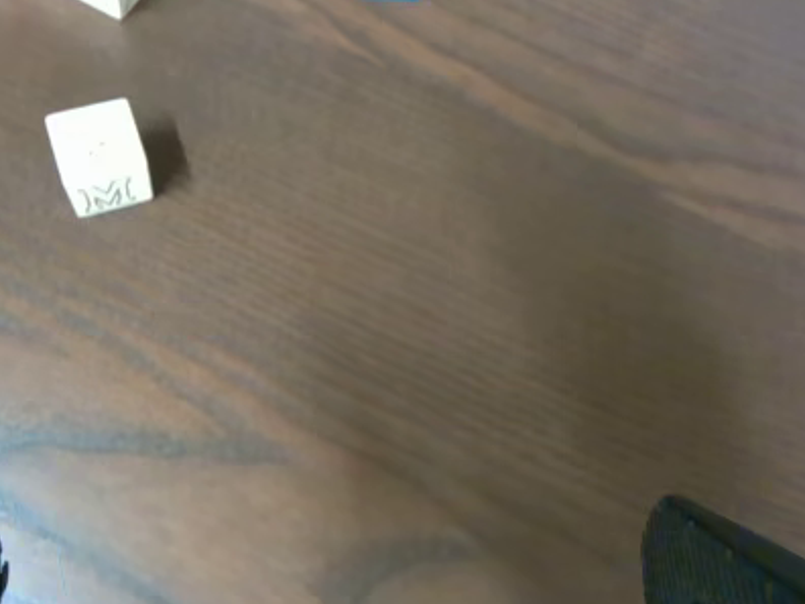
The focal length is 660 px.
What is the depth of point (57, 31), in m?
0.282
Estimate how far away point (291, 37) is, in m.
0.299
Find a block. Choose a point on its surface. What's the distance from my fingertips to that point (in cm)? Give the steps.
Where the fingertips would meet: pixel (309, 550), depth ≈ 9.5 cm
Block: pixel (94, 135), depth ≈ 23.9 cm
Forward = object depth - fingertip depth = 23.9 - 9.5 = 14.4 cm
Right of the fingertips ≈ -7.8 cm
Down from the fingertips ≈ -9.8 cm
Distance = sqrt(forward^2 + right^2 + down^2) = sqrt(14.4^2 + (-7.8)^2 + (-9.8)^2) = 19.1 cm
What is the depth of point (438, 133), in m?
0.295
